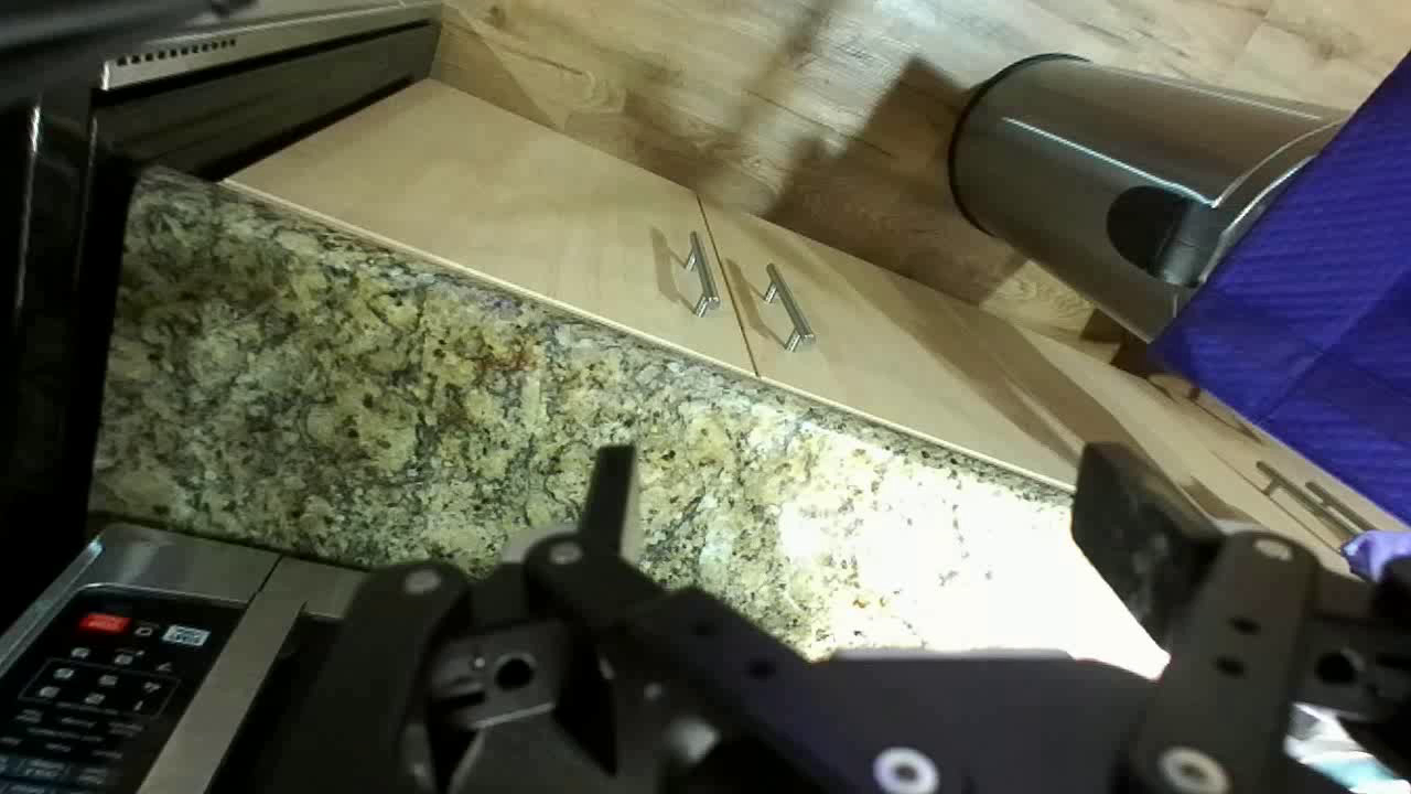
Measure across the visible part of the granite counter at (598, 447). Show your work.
Physical span ≈ 65.3 cm
Opposite edges: (113, 336), (1058, 552)
Apparent span = √((1058 - 113)² + (552 - 336)²) = 969 px
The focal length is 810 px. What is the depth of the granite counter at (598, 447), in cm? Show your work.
Distance from the camera = focal length · physical span / apparent span = 810 · 65.3 / 969 = 54.6 cm
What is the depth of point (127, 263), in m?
0.45
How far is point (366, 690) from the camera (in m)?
0.09
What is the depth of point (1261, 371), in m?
0.73
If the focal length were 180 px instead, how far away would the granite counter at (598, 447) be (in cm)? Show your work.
Distance from the camera = focal length · physical span / apparent span = 180 · 65.3 / 969 = 12.1 cm
